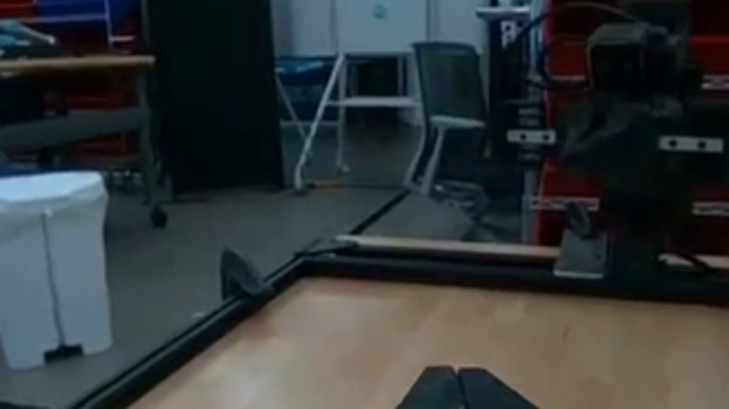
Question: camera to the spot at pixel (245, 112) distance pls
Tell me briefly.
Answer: 15.5 ft.

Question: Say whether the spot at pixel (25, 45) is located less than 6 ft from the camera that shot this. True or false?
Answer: false

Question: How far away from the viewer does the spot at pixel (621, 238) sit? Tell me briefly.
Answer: Roughly 2.3 ft from the viewpoint.

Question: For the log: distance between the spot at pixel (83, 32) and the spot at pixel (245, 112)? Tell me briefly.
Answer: The distance is about 3.7 ft.

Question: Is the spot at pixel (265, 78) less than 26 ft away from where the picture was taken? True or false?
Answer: true

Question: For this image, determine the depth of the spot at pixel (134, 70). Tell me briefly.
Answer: 13.1 ft, roughly.

